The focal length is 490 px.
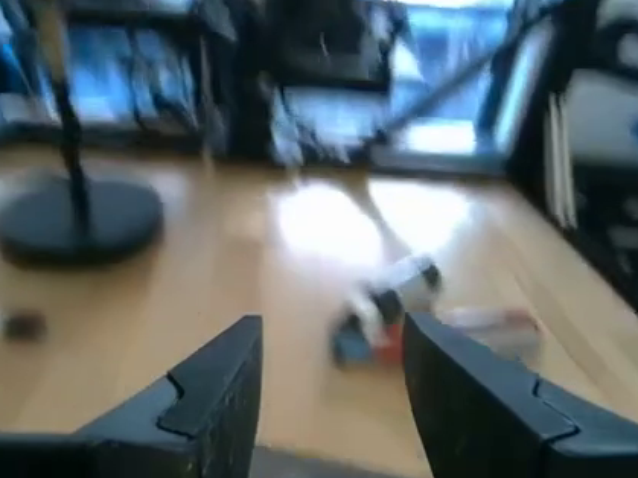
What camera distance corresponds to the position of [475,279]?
0.48 m

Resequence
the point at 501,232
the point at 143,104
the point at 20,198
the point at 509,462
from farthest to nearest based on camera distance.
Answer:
1. the point at 143,104
2. the point at 501,232
3. the point at 20,198
4. the point at 509,462

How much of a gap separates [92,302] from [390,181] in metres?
0.42

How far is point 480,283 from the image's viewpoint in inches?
18.83

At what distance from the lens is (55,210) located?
440mm

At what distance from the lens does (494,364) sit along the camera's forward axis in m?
0.08

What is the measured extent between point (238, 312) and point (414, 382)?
12.22 inches

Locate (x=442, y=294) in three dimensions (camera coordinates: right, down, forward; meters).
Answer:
(0.110, 0.050, 0.454)

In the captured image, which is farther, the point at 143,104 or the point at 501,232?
the point at 143,104

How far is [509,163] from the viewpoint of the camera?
70.6 cm

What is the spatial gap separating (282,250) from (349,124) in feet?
0.91

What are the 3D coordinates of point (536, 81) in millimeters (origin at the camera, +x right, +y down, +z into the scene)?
(270, -197, 644)

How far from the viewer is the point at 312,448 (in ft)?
0.96

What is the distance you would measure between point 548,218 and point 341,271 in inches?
12.46

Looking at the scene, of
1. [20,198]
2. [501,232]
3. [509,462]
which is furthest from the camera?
[501,232]

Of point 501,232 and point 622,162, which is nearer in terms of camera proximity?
point 501,232

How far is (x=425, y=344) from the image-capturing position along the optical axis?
0.296ft

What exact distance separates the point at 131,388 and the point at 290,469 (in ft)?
0.38

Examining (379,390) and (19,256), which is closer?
(379,390)

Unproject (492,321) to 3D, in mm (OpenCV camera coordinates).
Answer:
(126, 61, 371)

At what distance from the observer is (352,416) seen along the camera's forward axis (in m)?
0.32

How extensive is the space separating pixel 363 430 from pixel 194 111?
1.967 feet

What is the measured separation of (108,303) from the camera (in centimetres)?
38.0
